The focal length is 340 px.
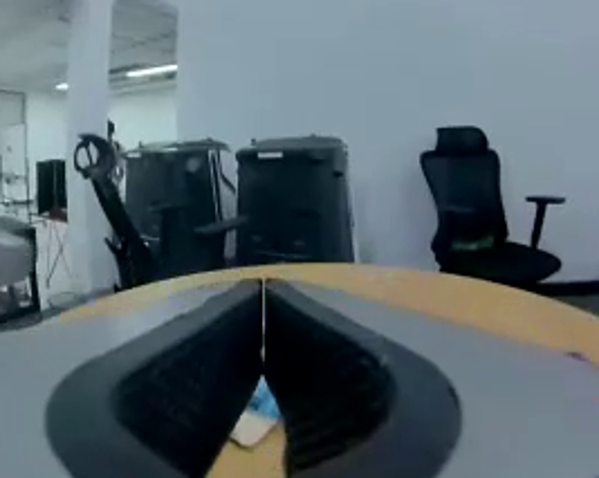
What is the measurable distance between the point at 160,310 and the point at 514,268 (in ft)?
5.77

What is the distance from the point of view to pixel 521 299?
25.20 inches

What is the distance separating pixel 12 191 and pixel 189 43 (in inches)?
150.71

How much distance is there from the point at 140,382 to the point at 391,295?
69.7cm

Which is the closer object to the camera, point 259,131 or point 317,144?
point 317,144

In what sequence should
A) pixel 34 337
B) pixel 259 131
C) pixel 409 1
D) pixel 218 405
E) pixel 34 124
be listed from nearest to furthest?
1. pixel 34 337
2. pixel 218 405
3. pixel 409 1
4. pixel 259 131
5. pixel 34 124

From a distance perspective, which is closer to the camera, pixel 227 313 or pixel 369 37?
pixel 227 313

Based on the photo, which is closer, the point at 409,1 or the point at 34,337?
the point at 34,337

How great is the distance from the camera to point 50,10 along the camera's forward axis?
1998 mm

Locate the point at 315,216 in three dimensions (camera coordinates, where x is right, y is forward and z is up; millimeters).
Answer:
(75, 1649, 103)

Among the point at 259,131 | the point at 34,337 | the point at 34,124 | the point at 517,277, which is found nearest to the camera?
the point at 34,337

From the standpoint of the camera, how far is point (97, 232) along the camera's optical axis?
2152 mm

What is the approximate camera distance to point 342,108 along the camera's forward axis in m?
2.04

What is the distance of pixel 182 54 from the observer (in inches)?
89.58

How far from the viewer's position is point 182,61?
2.29m

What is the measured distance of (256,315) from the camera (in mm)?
113

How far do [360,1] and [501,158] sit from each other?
1.34m

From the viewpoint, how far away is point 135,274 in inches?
49.58

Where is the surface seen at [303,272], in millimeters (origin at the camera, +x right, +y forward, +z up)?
(11, 848, -81)

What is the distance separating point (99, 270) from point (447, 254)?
7.251 feet

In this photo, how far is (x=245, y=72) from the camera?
7.056 ft

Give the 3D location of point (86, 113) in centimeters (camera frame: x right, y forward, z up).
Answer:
(-138.4, 183.3, 72.6)

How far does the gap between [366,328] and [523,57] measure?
2333 mm
